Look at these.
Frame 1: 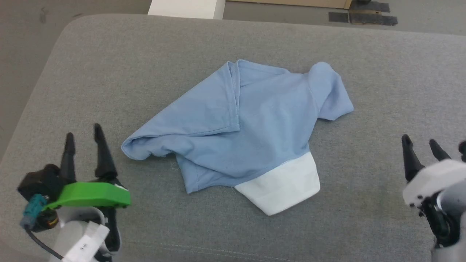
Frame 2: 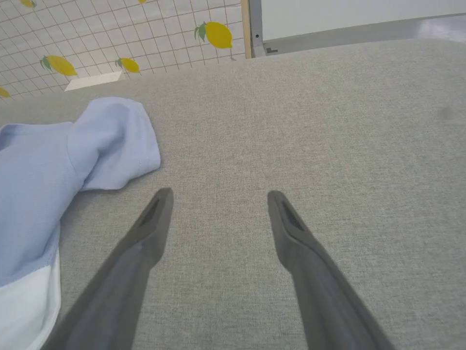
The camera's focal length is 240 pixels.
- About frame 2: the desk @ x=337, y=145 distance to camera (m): 0.234
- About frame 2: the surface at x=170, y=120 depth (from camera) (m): 0.283
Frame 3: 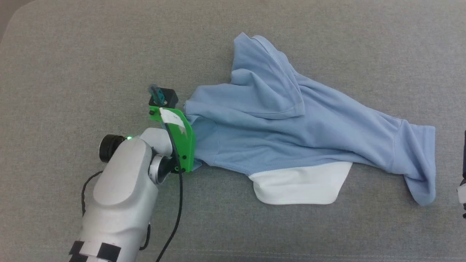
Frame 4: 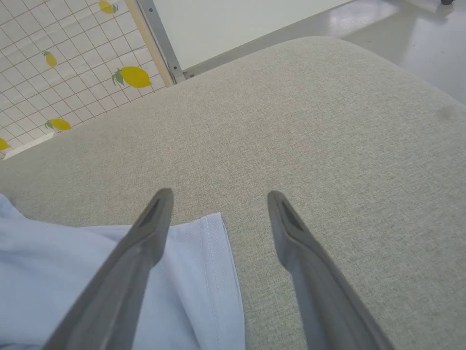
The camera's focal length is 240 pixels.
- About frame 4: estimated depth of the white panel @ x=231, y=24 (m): 0.949
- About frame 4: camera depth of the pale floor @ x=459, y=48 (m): 0.839
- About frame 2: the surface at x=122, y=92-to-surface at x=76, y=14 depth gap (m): 0.332
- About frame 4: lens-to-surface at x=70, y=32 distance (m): 0.638
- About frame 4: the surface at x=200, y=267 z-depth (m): 0.178
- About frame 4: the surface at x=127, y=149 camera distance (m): 0.292
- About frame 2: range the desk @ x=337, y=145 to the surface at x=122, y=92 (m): 0.309
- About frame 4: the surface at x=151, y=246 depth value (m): 0.081
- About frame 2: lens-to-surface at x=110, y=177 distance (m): 0.224
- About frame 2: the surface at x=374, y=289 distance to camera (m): 0.163
